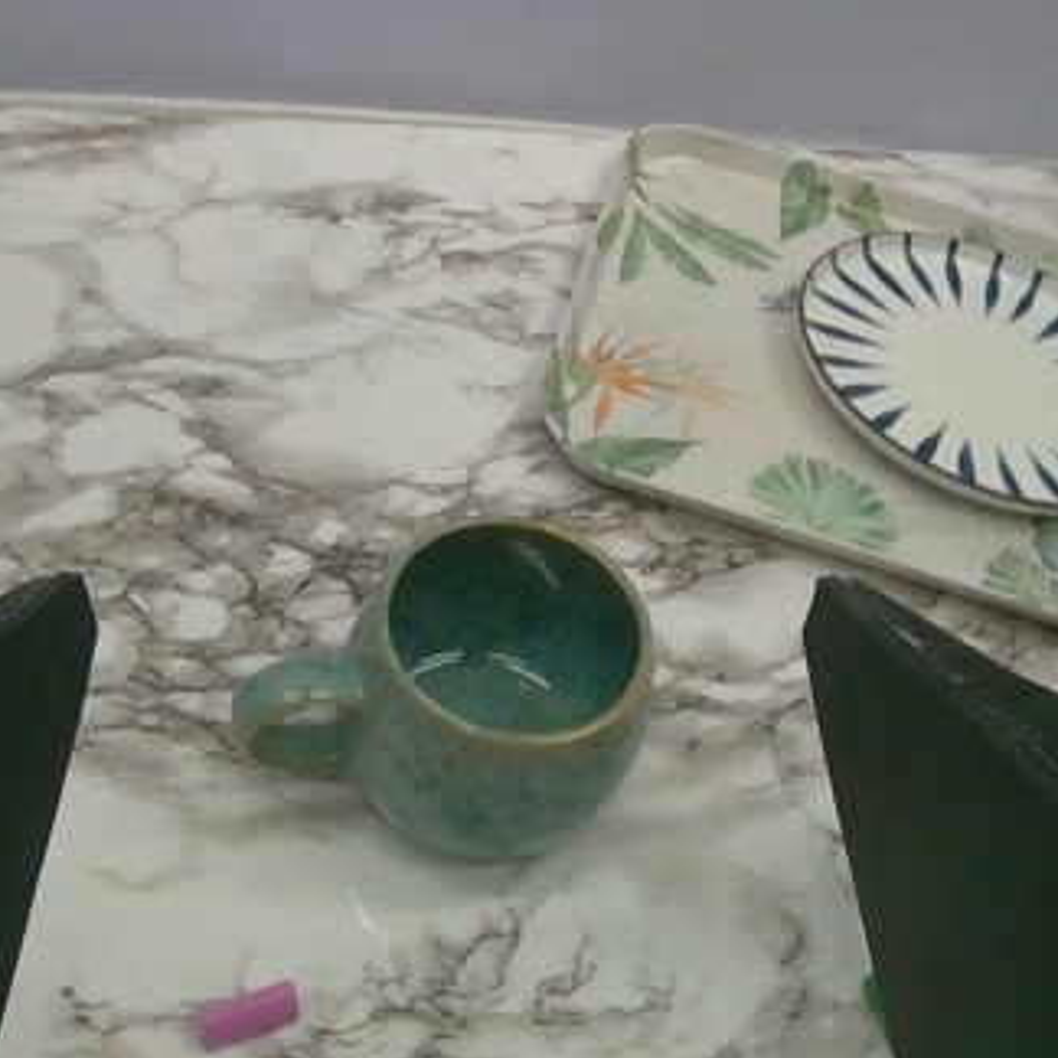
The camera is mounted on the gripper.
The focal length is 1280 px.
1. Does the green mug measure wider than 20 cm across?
No
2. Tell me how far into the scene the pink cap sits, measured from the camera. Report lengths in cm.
39.4
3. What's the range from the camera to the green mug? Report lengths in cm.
47.7
